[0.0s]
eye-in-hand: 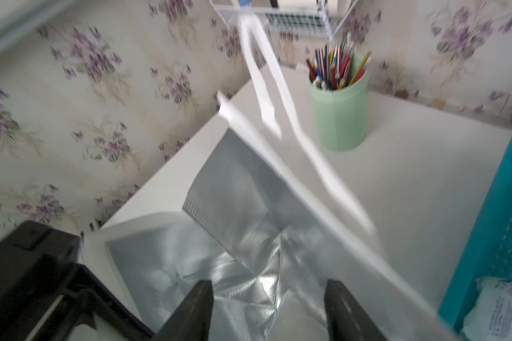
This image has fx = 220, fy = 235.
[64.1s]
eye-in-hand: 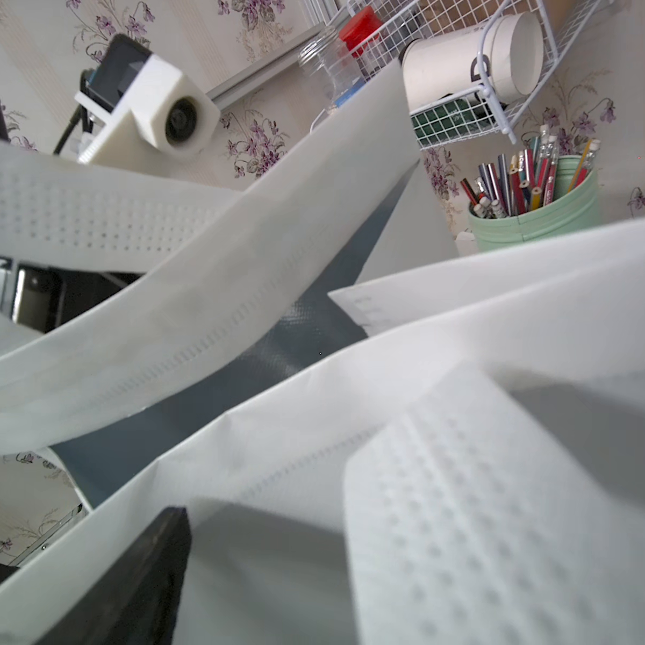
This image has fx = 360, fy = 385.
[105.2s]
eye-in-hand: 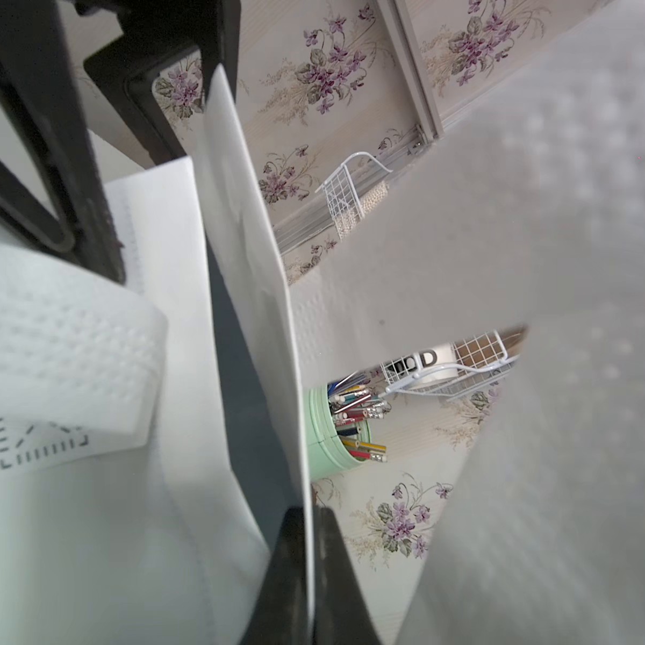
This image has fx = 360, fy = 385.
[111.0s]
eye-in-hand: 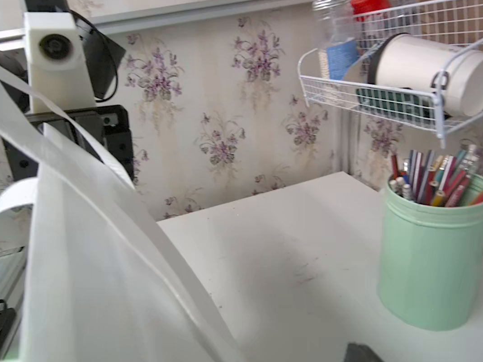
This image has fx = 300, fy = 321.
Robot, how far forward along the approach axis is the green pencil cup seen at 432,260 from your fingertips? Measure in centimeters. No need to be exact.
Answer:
20
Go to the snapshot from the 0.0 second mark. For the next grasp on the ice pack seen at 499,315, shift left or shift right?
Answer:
right
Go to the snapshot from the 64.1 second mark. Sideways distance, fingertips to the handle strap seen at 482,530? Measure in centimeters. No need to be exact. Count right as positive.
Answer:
+2
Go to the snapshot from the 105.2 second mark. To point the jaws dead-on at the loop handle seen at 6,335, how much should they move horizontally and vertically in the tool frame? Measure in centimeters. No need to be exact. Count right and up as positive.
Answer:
-5, +6
